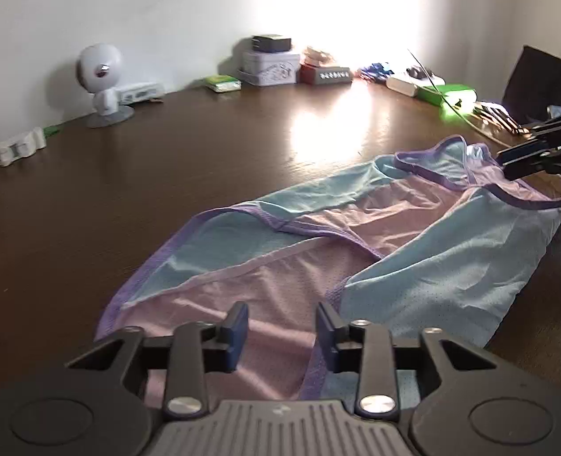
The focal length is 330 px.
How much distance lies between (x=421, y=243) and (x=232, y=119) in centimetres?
33.2

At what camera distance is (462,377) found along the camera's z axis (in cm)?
6.3

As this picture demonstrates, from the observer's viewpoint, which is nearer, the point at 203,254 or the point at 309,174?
the point at 203,254

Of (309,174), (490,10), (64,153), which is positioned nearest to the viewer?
(309,174)

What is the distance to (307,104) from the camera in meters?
0.522

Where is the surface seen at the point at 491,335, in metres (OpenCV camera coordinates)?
(0.152, 0.077, 0.194)

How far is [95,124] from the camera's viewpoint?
46.1 cm

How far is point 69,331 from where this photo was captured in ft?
0.629

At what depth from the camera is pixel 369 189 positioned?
1.048 feet

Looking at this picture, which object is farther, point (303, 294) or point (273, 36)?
point (273, 36)

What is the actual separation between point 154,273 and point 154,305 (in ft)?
0.095

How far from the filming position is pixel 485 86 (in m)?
1.072

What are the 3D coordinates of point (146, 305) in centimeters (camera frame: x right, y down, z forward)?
(-9.2, 5.3, 21.0)

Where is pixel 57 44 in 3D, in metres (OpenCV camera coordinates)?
(-0.394, -0.324, 0.416)

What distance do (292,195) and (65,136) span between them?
0.407 m

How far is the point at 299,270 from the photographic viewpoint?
241mm

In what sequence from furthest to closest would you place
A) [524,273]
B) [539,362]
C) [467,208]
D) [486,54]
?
[486,54]
[467,208]
[524,273]
[539,362]

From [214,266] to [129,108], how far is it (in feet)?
1.348

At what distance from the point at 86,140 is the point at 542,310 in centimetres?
59.0

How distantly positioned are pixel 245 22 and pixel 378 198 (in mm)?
499

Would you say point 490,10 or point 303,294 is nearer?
point 303,294

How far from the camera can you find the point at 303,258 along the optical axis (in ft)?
0.820

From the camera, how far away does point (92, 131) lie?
449mm
